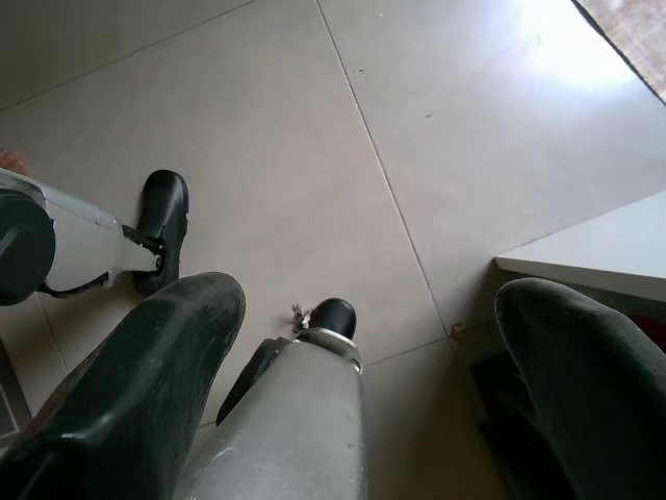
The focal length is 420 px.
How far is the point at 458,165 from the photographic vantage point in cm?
62.4

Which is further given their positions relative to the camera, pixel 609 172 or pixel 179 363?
pixel 609 172

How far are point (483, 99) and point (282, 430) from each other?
0.598 meters

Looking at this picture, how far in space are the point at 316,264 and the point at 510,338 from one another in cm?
54.2

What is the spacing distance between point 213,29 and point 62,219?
1.444 ft

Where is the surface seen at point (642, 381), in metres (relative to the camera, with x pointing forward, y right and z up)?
(0.061, 0.045, -0.020)

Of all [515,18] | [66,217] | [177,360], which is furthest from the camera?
[515,18]

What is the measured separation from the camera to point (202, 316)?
0.079 m

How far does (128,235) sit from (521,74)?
586 mm

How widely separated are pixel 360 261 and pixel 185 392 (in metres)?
0.569

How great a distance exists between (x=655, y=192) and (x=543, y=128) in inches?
7.35

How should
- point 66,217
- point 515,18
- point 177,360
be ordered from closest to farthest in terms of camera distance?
point 177,360 → point 66,217 → point 515,18

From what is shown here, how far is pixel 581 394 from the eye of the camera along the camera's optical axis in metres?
0.072

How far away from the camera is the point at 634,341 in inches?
2.64

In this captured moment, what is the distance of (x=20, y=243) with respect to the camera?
0.871ft

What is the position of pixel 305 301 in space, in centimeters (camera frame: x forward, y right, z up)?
(64.0, -4.6, -8.4)

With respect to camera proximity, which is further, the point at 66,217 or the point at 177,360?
the point at 66,217

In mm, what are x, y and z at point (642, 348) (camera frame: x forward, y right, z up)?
(66, 49, -16)

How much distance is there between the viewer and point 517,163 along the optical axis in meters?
0.622

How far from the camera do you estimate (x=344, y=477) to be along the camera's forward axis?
0.140 metres

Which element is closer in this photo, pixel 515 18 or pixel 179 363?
pixel 179 363

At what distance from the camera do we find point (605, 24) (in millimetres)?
611

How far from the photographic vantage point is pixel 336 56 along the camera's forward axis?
0.624 metres
